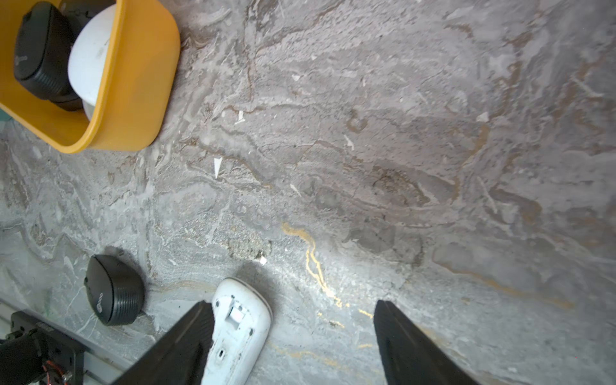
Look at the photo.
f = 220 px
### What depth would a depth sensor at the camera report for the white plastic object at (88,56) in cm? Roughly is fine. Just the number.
18

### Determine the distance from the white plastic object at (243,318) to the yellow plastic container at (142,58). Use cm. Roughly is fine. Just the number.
22

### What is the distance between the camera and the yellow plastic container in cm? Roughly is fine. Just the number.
19

